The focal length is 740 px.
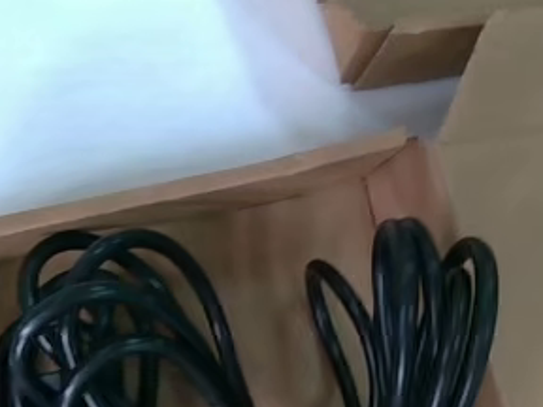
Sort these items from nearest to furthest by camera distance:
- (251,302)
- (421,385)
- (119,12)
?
(421,385) → (251,302) → (119,12)

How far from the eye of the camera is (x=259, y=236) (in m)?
0.311

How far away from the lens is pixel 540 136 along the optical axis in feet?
0.986

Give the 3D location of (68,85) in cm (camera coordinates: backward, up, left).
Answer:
(-31.7, 4.9, 8.5)

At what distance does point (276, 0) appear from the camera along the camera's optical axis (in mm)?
346

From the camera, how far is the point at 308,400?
0.299m

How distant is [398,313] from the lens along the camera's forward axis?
22.3 centimetres

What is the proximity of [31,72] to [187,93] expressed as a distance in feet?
0.214

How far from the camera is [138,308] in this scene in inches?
9.01

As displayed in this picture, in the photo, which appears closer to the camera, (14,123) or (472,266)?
(472,266)

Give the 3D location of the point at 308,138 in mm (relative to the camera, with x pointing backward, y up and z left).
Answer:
(-331, 29, -17)

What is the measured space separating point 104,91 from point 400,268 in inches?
6.32

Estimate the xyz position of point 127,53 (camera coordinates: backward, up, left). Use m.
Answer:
(-0.325, 0.064, 0.062)

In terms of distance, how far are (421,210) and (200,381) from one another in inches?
4.42

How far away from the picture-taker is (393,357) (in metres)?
0.225

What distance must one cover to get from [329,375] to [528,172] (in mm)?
116

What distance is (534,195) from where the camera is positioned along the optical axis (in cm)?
29.3

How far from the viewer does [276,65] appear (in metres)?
0.338

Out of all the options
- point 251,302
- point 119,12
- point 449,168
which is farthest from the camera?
point 119,12

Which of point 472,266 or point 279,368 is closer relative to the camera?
point 472,266

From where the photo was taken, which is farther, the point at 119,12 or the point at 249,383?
the point at 119,12

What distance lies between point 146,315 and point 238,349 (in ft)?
0.237

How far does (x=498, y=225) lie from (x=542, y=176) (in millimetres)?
32
